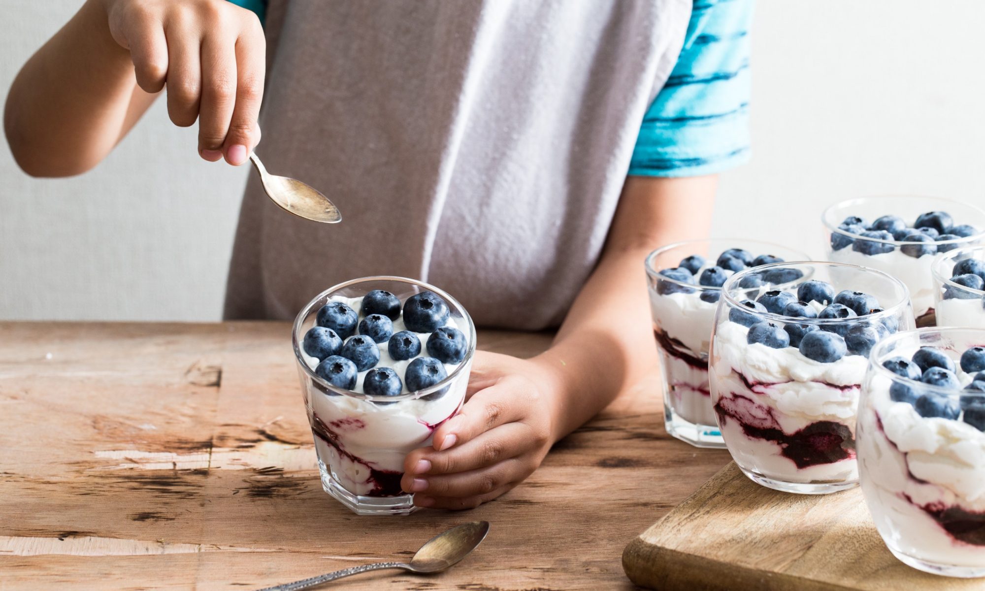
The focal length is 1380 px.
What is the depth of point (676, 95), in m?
0.770
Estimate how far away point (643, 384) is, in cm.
71.7
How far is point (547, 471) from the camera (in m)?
0.623
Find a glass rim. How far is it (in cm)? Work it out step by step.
Position in the image: (377, 397)
Edge pixels: (290, 338), (474, 342)
Size in pixels = sqrt((474 - 290)**2 + (342 - 338)**2) = 184 px
Real size ~ 7.7 cm
Depth = focal length * real size / size in pixels = 1380 * 7.7 / 184 = 57.8 cm
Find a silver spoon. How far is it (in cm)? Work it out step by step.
Position in the image: (296, 196)
Edge pixels: (249, 158), (341, 220)
Size in pixels = sqrt((341 - 249)**2 + (220 - 158)**2) = 111 px
Real size ~ 5.1 cm
Depth = focal length * real size / size in pixels = 1380 * 5.1 / 111 = 63.4 cm
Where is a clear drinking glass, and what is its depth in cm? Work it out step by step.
Position in the image: (370, 418)
Edge pixels: (358, 513), (398, 277)
Size in pixels = sqrt((398 - 358)**2 + (513 - 277)**2) = 239 px
Real size ~ 9.8 cm
Depth = focal length * real size / size in pixels = 1380 * 9.8 / 239 = 56.6 cm
